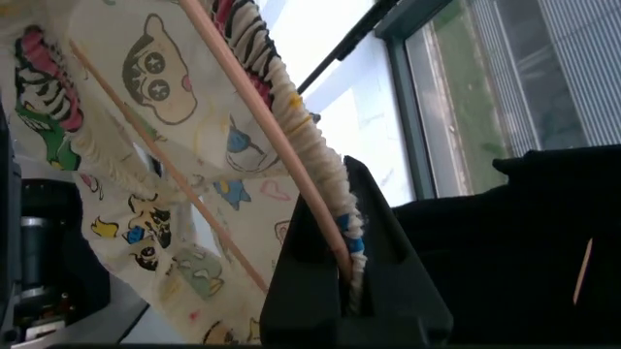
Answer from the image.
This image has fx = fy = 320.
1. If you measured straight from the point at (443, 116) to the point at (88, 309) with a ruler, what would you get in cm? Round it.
148
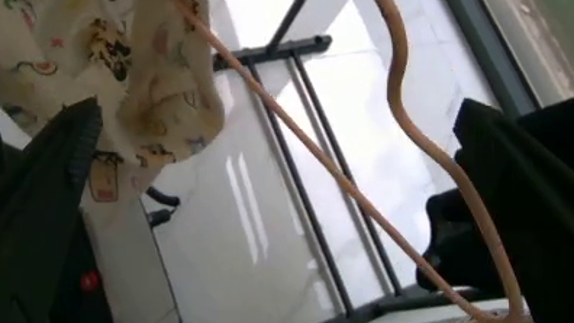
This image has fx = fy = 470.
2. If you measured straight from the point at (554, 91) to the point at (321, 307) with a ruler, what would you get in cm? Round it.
91
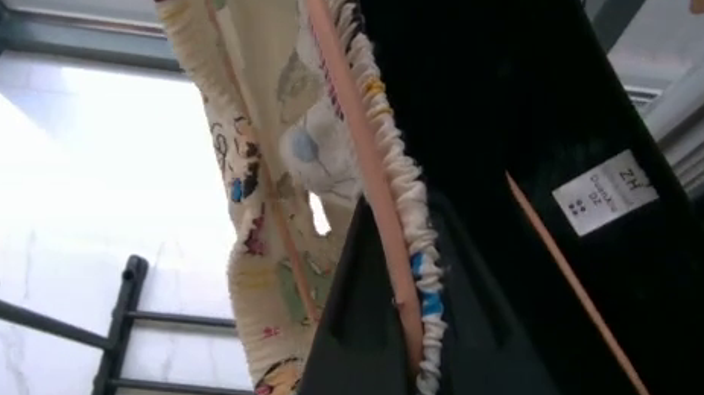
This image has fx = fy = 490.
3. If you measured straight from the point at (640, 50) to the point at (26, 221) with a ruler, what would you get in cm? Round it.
149
